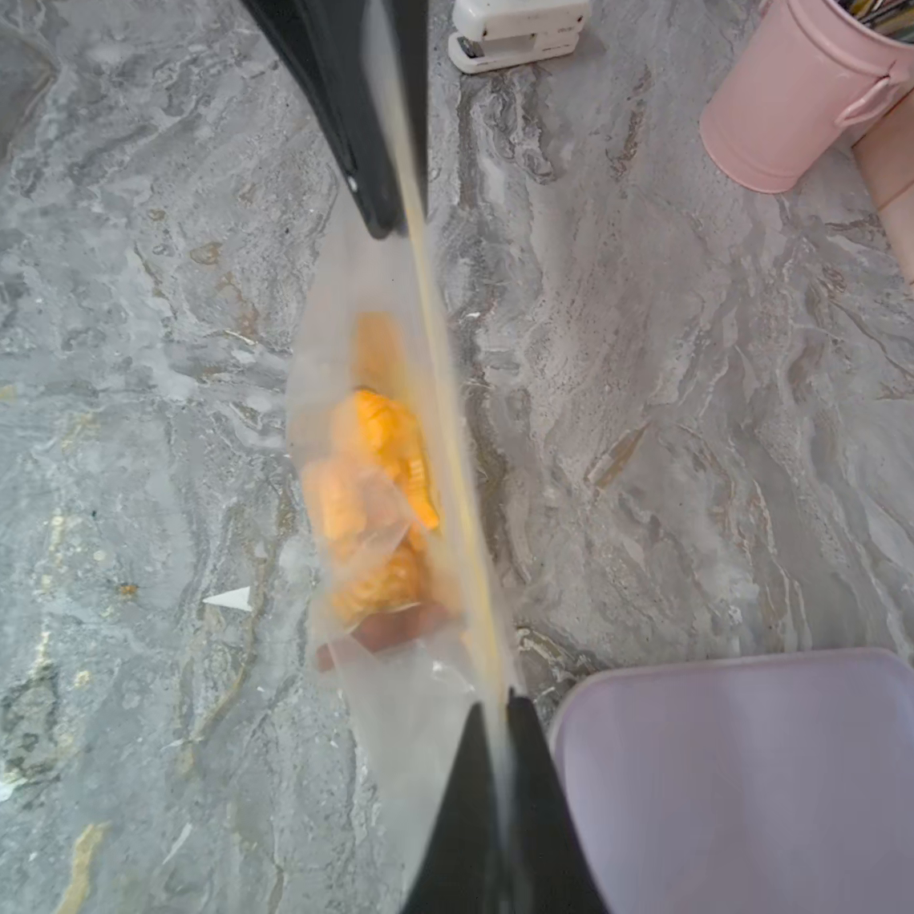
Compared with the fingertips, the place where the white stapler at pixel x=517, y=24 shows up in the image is higher.
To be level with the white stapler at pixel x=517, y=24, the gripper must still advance 384 millimeters.
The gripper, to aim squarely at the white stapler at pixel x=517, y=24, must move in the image up.
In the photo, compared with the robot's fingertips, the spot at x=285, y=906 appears lower.
